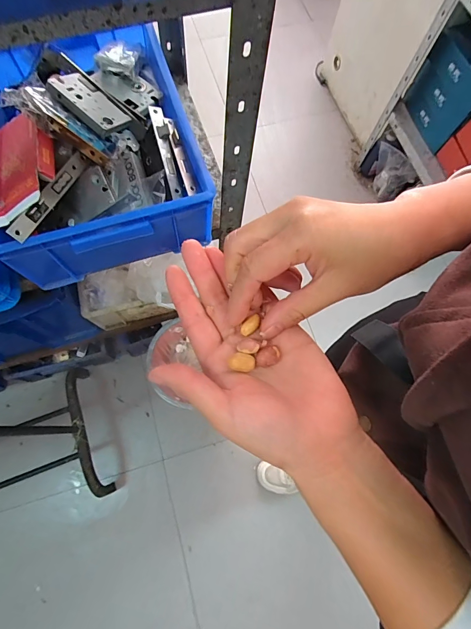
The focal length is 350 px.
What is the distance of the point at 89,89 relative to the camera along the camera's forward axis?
0.491 m

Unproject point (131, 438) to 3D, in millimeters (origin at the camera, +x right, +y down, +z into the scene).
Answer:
(-315, 374, 1088)

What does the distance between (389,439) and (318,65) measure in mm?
1771

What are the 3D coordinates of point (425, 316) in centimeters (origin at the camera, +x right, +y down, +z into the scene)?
(9.2, 0.1, 17.4)

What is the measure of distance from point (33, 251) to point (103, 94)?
0.257 metres

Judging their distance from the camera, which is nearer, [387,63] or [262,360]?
[262,360]

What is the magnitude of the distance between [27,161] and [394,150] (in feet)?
3.985

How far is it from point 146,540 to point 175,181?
3.351 ft

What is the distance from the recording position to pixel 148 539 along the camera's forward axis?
1052mm

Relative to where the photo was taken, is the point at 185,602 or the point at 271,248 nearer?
the point at 271,248

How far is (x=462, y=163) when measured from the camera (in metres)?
1.071

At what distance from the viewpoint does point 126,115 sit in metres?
0.511

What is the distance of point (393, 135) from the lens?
1213mm

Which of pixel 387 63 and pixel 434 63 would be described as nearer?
pixel 434 63

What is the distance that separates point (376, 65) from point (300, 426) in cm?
146.6

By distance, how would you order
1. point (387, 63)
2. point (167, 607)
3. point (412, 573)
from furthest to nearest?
point (387, 63), point (167, 607), point (412, 573)

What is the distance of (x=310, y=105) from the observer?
4.871 feet

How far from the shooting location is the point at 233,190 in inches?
19.87

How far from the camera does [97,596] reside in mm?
994

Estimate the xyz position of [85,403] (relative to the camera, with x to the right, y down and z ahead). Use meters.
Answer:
(-0.460, 0.268, 1.088)

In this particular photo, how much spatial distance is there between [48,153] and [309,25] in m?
1.793

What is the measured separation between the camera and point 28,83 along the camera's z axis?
0.453 metres

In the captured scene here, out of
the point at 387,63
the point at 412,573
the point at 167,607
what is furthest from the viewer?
the point at 387,63
